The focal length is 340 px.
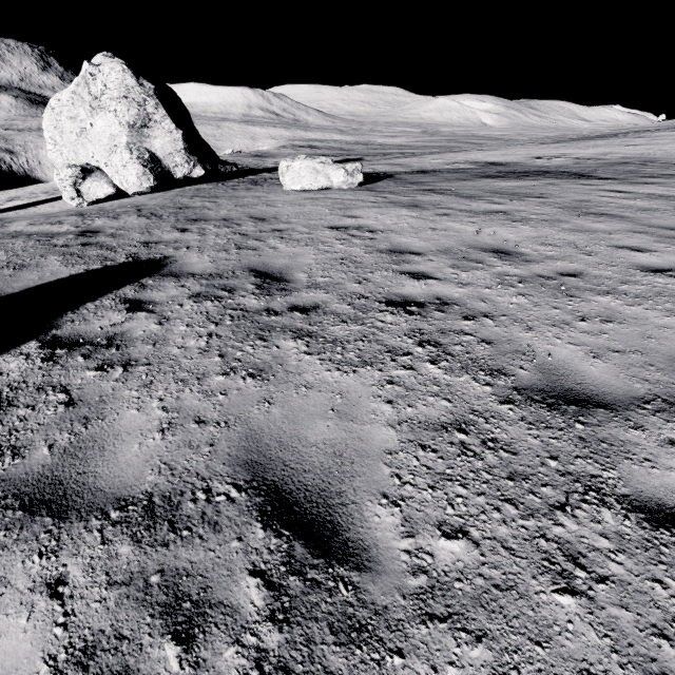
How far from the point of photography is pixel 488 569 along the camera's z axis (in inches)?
72.9

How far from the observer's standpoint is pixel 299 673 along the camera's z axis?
4.97 ft

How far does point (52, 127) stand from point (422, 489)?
2042 cm

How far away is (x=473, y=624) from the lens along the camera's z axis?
165cm

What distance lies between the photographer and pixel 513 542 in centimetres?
196

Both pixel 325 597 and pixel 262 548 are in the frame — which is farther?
pixel 262 548

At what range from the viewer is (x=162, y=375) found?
3332mm

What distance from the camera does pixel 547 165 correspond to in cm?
1605

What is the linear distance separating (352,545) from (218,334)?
9.18ft

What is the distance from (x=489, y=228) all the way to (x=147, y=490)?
773 cm

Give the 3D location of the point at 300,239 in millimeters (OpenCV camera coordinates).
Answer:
(-801, -2087, 7219)

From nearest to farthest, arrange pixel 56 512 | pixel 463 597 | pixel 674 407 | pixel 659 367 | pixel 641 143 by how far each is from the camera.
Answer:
pixel 463 597, pixel 56 512, pixel 674 407, pixel 659 367, pixel 641 143

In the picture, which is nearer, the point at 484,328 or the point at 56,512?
the point at 56,512

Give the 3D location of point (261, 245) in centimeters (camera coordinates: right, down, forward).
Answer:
(-158, -191, 697)

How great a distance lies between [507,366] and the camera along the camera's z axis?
3346mm

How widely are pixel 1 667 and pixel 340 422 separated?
2150 mm

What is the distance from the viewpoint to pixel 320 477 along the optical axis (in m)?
2.36

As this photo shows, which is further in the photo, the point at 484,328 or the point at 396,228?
the point at 396,228

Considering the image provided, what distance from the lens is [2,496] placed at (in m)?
2.26

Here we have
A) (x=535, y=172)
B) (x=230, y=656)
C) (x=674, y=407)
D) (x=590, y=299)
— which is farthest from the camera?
(x=535, y=172)

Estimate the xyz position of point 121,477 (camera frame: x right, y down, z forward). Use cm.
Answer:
(-152, 98, 237)

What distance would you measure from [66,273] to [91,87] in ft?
48.1

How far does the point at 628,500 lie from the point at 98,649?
10.1 feet
